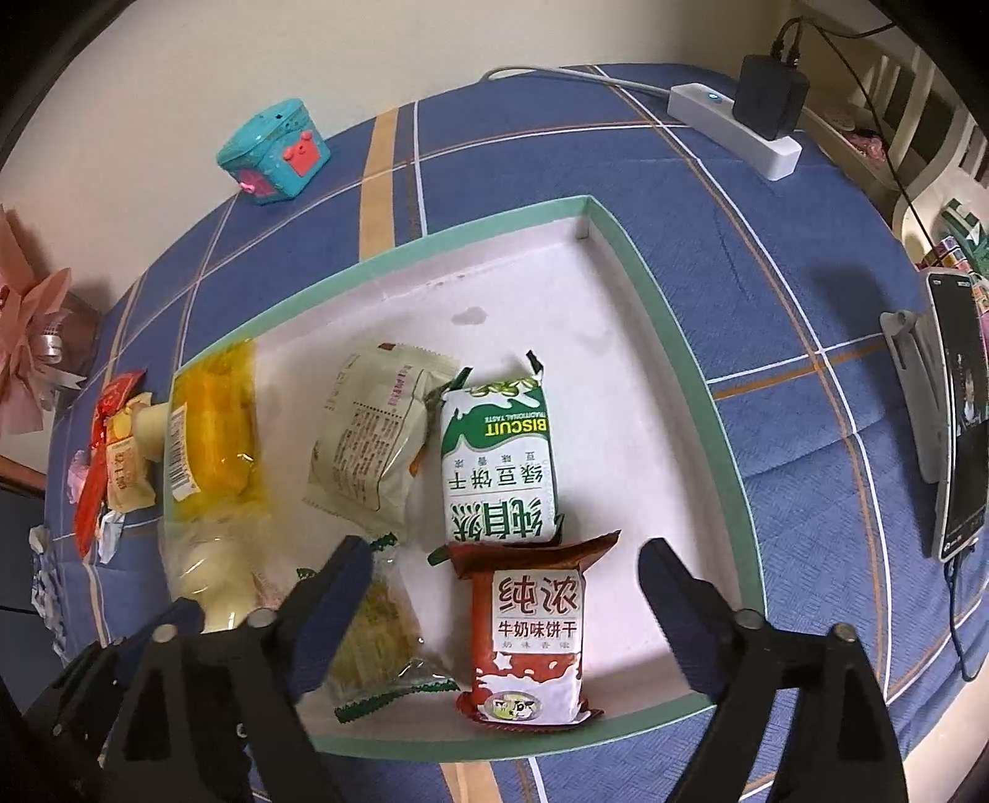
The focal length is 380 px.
1. Which side of the image, left or right, is farther from the green-rimmed white tray at (680, 346)?
Left.
2. A scanner reads this picture one horizontal line at a time, beginning with the bottom line. Which of the red-brown milk biscuit pack at (526, 637) or the green biscuit pack at (498, 458) does it reach first?
The red-brown milk biscuit pack.
